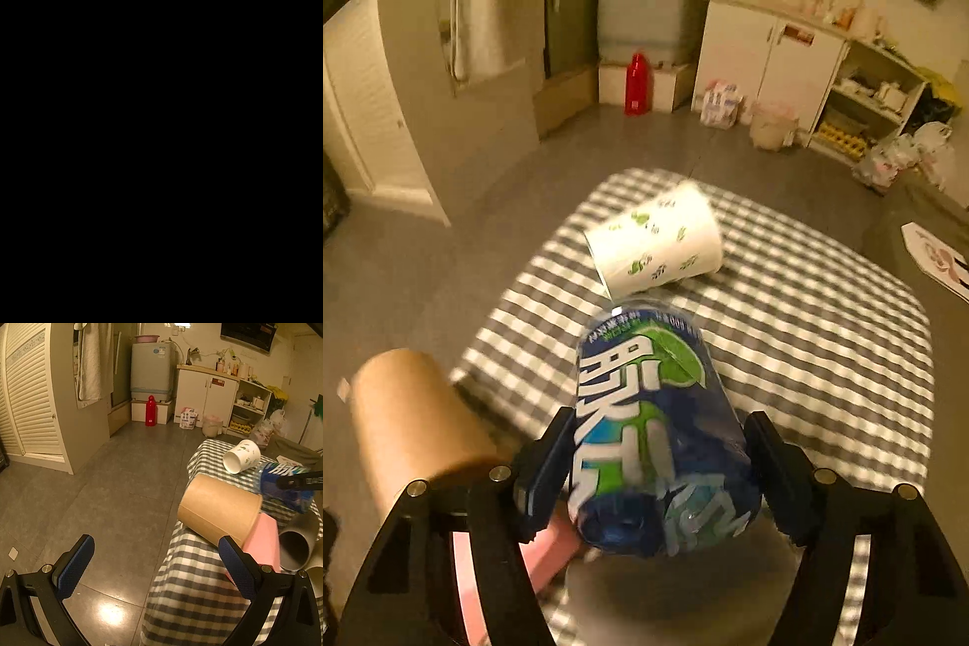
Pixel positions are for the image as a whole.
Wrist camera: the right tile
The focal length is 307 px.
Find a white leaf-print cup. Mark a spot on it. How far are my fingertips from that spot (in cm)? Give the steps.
Where the fingertips would meet: pixel (666, 417), depth ≈ 12.9 cm
White leaf-print cup: pixel (658, 243), depth ≈ 18.8 cm
Forward = object depth − fingertip depth = 18.8 − 12.9 = 5.9 cm
Right of the fingertips ≈ -0.4 cm
Down from the fingertips ≈ -9.3 cm
Total distance = √(forward² + right² + down²) = √(5.9² + (-0.4)² + (-9.3)²) = 11.0 cm
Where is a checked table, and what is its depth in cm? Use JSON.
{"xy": [822, 317], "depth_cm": 23.8}
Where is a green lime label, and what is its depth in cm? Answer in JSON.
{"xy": [678, 358], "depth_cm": 11.3}
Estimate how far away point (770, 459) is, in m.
0.08
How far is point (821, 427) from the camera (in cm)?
19.5
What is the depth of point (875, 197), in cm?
125.7
